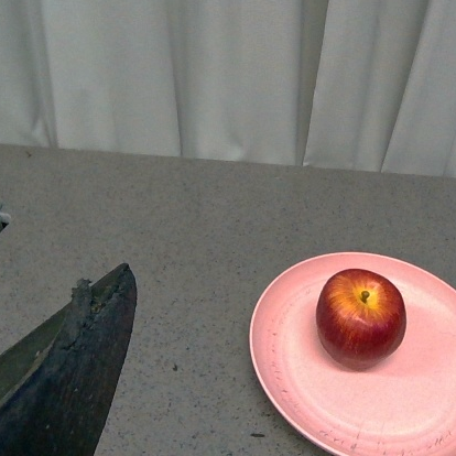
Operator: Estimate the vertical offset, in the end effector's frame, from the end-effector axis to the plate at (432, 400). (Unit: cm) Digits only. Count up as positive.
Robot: -26.8
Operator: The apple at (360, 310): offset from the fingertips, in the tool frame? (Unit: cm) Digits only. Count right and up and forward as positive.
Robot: [6.2, -19.5, 19.0]
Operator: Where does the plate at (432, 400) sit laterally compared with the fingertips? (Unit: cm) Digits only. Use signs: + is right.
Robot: 12.5
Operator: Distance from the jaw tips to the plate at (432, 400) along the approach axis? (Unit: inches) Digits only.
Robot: 6.2
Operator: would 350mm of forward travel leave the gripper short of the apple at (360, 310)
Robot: no
